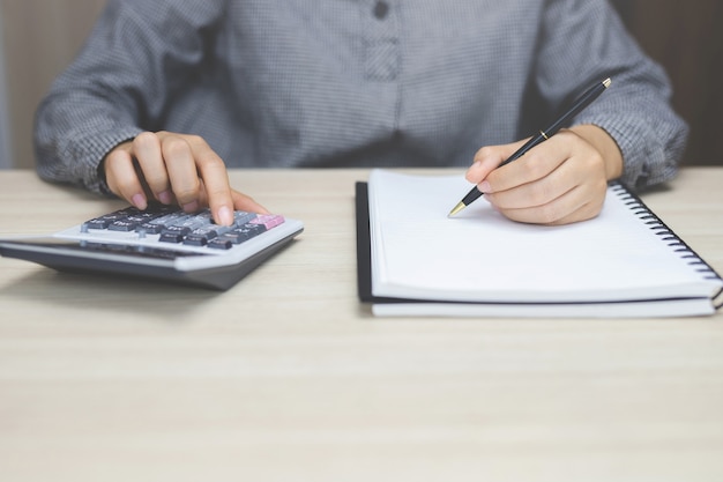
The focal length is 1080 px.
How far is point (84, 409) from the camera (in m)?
0.490
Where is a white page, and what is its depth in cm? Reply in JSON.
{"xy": [512, 250], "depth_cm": 61.8}
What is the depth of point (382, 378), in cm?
51.3
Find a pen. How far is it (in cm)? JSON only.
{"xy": [541, 136], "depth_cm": 68.1}
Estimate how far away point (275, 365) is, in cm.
52.2
